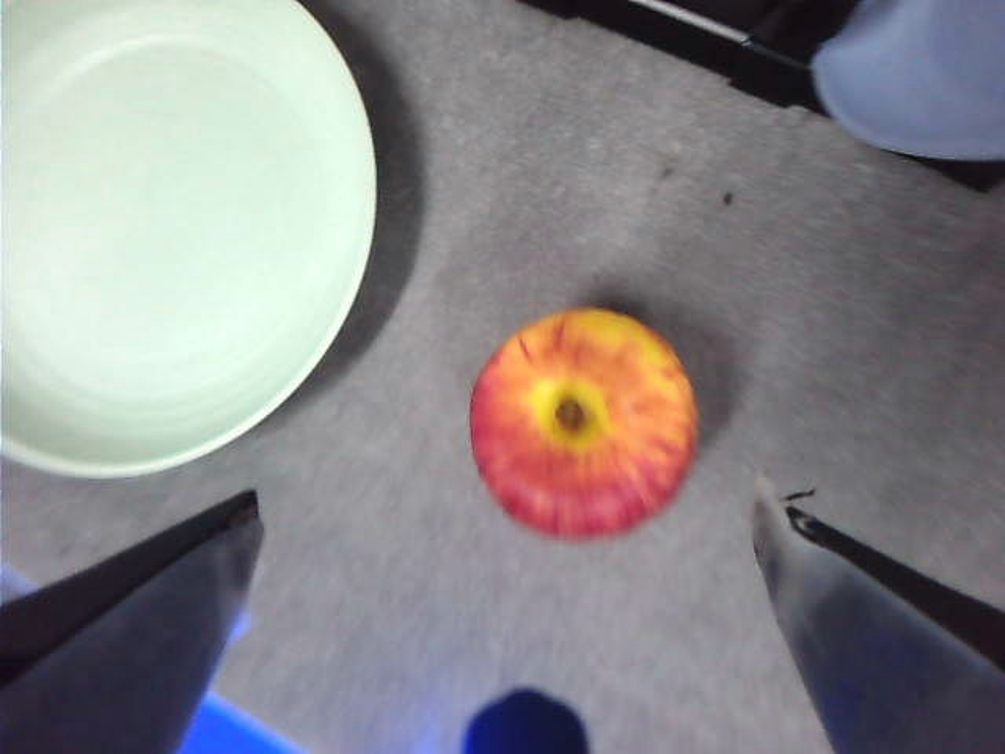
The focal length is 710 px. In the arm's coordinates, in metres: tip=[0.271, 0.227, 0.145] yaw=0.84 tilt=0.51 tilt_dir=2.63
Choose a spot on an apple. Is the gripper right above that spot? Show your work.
Apple: at (584, 418)
Spot straight below the gripper: (541, 495)
Gap right in the picture ≈ 0.013 m
Gap up in the picture ≈ 0.022 m
Picture right, in the arm's axes = (cos(yaw), sin(yaw)) = (cos(0.84), sin(0.84)) = (0.667, 0.745)
Picture up, in the arm's axes = (-sin(yaw), cos(yaw)) = (-0.745, 0.667)
Move = gap right * picture right + gap up * picture up = 0.013 * (0.667, 0.745) + 0.022 * (-0.745, 0.667) = (-0.008, 0.024) m
Target = tip + move = (0.271, 0.227) + (-0.008, 0.024) = (0.263, 0.251) m
Distance to move = sqrt((-0.008)^2 + 0.024^2) = 0.025 m
Lined up (within 0.02 m)? 0.025 >= 0.02, so no
